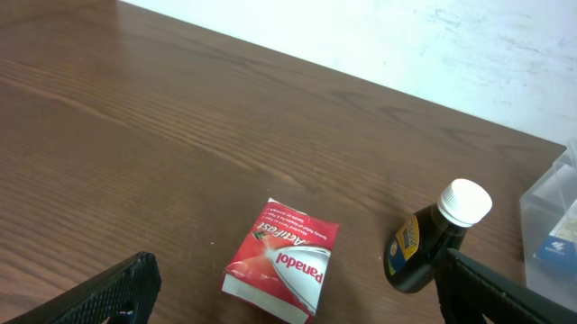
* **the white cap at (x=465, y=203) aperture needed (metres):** 0.030
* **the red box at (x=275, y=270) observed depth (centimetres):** 21.7
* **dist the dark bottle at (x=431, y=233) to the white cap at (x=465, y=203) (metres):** 0.036
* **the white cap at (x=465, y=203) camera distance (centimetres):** 20.3
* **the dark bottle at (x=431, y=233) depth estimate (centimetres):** 22.3
